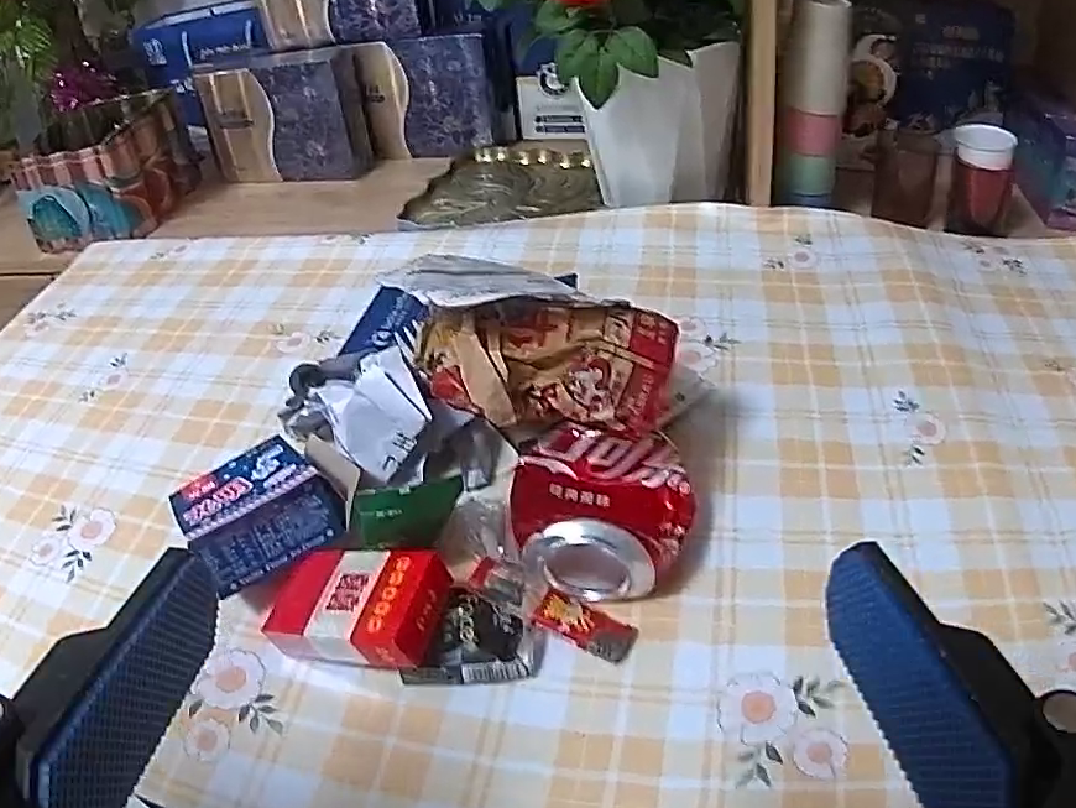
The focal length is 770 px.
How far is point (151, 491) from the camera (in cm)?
47.4
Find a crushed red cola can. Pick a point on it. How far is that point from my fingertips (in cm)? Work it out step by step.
Where the fingertips would meet: pixel (530, 554), depth: about 12.9 cm
Crushed red cola can: pixel (601, 531), depth: about 35.2 cm
Forward = object depth - fingertip depth = 35.2 - 12.9 = 22.3 cm
Right of the fingertips: about 3.5 cm
Down from the fingertips: about 5.2 cm
Total distance = sqrt(forward^2 + right^2 + down^2) = sqrt(22.3^2 + 3.5^2 + 5.2^2) = 23.2 cm
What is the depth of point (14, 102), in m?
1.01
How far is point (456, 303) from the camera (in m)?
0.39
